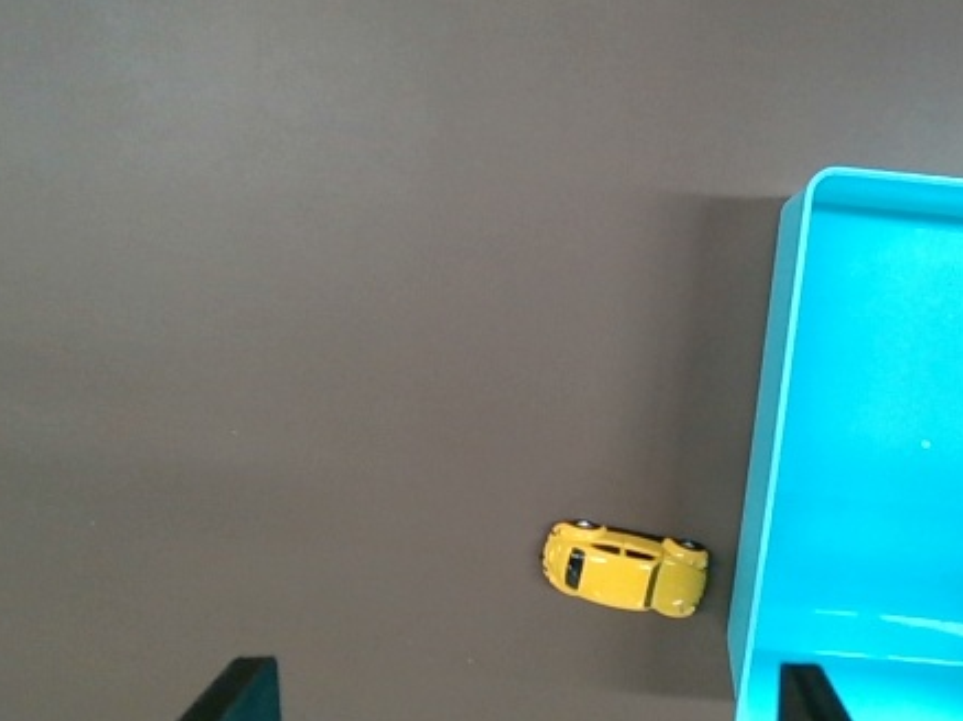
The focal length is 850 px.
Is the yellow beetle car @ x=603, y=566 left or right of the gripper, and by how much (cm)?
For the yellow beetle car @ x=603, y=566: 2.1 cm right.
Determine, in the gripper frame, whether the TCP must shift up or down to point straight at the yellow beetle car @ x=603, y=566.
In the tool frame, pointing straight at the yellow beetle car @ x=603, y=566 requires the gripper to move down.
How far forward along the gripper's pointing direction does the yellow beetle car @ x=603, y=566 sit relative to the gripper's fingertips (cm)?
Roughly 36.0 cm.
